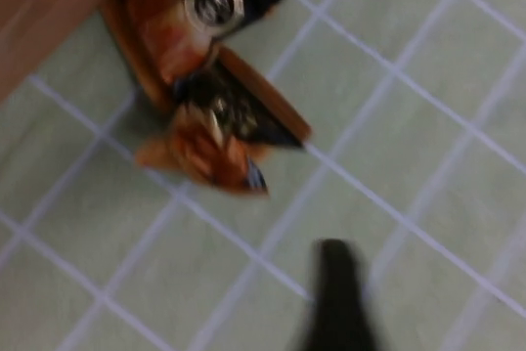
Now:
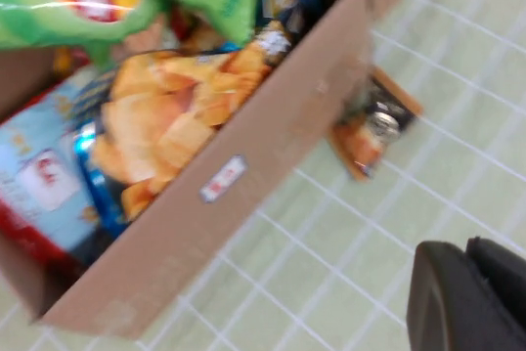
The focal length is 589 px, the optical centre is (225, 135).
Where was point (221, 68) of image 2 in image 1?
out of view
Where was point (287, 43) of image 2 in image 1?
out of view
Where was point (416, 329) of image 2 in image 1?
on the gripper
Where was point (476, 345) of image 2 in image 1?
on the gripper
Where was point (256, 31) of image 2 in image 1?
out of view
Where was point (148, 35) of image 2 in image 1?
out of view
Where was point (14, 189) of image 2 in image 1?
out of view
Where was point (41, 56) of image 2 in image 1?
out of view
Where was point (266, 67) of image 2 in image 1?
out of view
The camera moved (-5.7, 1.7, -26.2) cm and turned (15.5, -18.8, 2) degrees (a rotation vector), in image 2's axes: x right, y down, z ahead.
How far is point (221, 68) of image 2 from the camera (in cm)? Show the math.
Match in image 1: out of view, so can't triangulate
Depth by eye ≈ 38.6 cm
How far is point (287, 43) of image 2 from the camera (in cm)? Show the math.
Match in image 1: out of view, so can't triangulate
Depth by eye ≈ 40.0 cm
